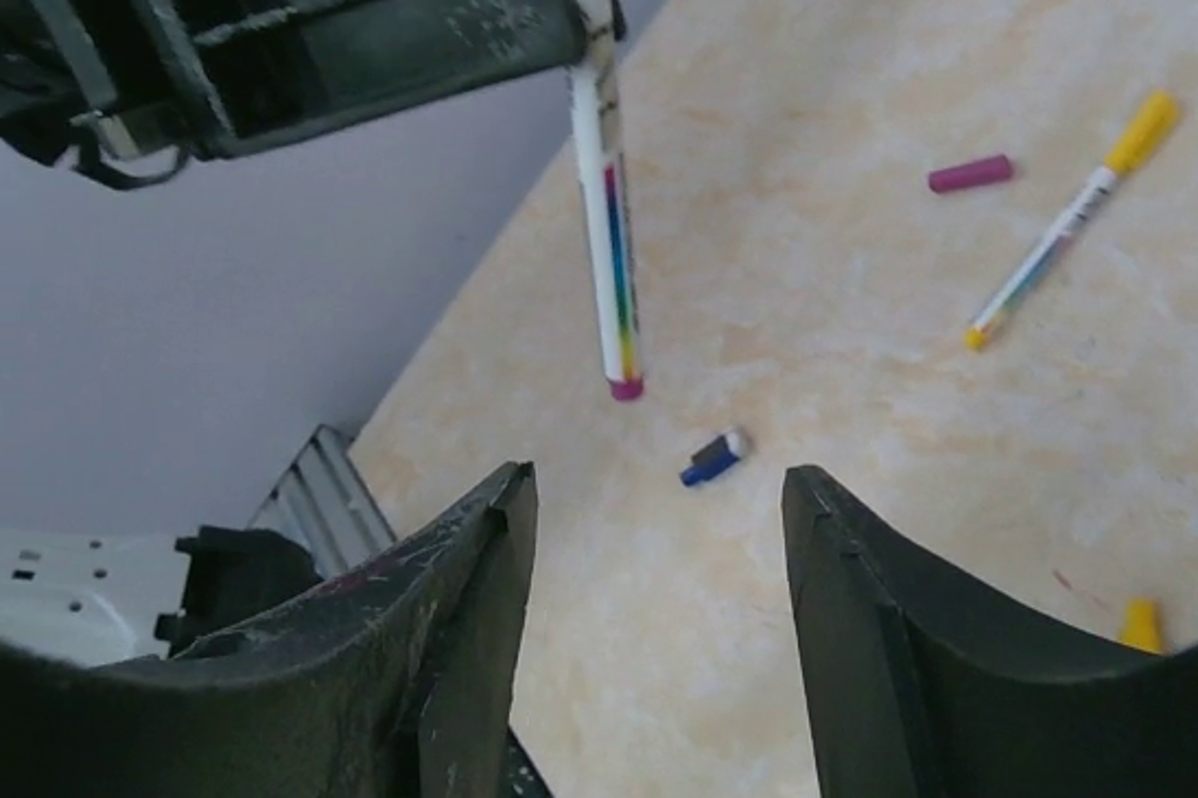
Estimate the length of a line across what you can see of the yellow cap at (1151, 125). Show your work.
Real size ≈ 4.0 cm
Opposite edges: (1118, 172), (1171, 97)
Size in pixels = √((1171 - 1118)² + (172 - 97)²) = 92 px
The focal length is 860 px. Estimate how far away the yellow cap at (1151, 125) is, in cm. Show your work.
Depth = focal length × real size / size in pixels = 860 × 4.0 / 92 = 37.4 cm
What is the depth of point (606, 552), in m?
0.48
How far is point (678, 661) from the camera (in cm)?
41.3
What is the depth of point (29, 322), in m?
0.62
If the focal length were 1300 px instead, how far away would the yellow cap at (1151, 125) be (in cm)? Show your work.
Depth = focal length × real size / size in pixels = 1300 × 4.0 / 92 = 56.5 cm
